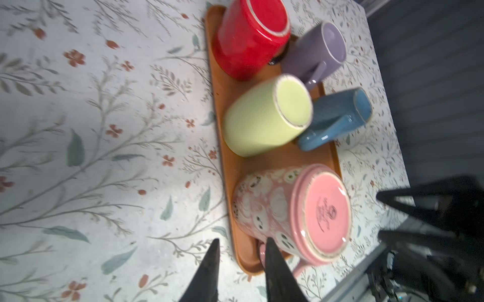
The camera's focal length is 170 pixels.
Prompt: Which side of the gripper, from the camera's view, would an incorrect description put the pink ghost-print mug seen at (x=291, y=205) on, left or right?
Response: left

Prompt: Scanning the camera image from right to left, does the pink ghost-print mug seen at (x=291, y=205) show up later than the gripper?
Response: no

